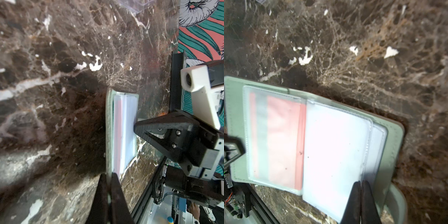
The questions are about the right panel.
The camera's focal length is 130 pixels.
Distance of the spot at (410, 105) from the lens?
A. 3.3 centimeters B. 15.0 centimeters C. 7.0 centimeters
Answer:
C.
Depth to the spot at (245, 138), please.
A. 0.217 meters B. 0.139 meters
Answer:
B.
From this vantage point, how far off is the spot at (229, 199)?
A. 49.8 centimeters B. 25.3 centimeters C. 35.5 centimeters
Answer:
C.
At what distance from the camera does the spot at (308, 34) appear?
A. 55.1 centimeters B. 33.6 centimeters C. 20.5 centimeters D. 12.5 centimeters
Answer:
D.
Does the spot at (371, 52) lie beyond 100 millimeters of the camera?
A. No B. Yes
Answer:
A.
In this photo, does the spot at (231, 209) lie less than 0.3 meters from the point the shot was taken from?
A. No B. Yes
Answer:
A.
